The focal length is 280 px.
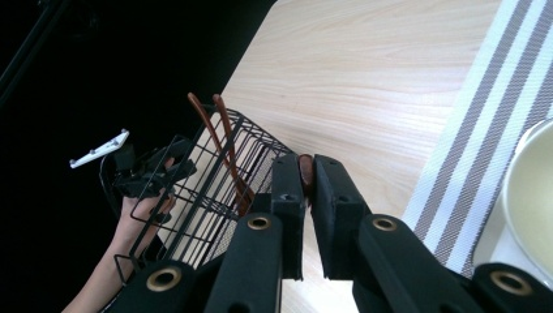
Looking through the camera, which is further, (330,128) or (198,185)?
(198,185)

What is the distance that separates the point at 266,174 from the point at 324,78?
172mm

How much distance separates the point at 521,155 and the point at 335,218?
16.8 centimetres

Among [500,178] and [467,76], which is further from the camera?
[467,76]

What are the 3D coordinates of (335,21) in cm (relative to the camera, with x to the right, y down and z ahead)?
(10.3, -23.1, 48.4)

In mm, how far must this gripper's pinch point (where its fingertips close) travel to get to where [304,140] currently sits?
300

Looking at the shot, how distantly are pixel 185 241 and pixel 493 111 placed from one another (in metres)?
0.47

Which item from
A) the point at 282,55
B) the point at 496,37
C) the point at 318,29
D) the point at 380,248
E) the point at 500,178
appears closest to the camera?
the point at 380,248

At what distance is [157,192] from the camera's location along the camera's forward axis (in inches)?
16.57

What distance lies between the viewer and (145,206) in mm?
437

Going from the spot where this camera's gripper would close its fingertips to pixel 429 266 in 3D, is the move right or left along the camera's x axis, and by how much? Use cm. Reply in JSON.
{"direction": "right", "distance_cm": 2.0}

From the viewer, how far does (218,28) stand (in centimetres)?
122.5

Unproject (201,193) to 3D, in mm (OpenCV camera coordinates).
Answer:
(-75, 38, 286)

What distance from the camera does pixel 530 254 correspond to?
0.493 ft

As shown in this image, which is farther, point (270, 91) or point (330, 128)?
point (270, 91)

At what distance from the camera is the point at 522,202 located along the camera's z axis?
0.17m

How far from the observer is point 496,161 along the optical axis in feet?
0.79

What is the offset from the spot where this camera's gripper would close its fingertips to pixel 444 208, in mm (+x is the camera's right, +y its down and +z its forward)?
(140, 39, 138)

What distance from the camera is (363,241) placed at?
6.6cm

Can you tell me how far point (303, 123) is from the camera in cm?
42.6

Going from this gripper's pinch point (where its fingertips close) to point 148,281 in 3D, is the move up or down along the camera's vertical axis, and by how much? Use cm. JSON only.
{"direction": "down", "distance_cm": 1.7}

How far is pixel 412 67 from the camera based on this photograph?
0.34 metres

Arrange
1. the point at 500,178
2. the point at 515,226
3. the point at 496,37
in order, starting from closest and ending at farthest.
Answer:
the point at 515,226
the point at 500,178
the point at 496,37

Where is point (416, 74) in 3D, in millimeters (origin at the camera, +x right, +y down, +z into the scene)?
(164, -95, 329)

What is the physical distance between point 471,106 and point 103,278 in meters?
0.55

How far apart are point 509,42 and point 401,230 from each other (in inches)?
12.48

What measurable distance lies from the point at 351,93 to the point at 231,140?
0.19 m
